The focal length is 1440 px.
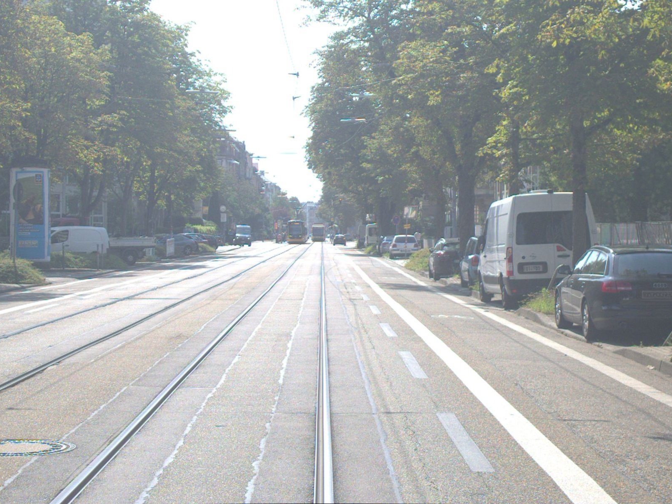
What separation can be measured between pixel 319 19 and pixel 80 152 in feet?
38.4

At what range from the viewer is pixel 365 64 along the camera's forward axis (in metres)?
48.5

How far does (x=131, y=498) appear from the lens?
821cm

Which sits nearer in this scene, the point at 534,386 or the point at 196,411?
the point at 196,411

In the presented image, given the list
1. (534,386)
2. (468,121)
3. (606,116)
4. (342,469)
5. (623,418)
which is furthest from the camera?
(468,121)

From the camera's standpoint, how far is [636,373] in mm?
16798

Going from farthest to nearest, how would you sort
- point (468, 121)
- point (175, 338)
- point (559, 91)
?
point (468, 121), point (559, 91), point (175, 338)

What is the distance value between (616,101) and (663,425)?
55.5 ft

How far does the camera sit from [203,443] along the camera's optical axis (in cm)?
1030

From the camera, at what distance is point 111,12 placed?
230 feet

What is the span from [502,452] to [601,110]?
1640 centimetres

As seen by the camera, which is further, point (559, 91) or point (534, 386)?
point (559, 91)

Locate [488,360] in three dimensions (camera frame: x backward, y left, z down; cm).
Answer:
(-1713, -182, 128)

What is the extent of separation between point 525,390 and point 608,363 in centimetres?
393

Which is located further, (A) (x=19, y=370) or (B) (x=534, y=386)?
(A) (x=19, y=370)

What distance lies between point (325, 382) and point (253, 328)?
8.08 m

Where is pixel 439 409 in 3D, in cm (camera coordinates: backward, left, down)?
(-1241, -89, 134)

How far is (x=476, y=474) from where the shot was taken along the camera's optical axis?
905 cm

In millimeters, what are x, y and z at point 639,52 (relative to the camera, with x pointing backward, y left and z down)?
(-26040, -5488, -3579)

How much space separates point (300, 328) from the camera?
887 inches

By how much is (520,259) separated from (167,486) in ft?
72.8

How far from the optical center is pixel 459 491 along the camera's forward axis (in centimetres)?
834

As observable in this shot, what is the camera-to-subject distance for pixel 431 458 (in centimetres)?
972
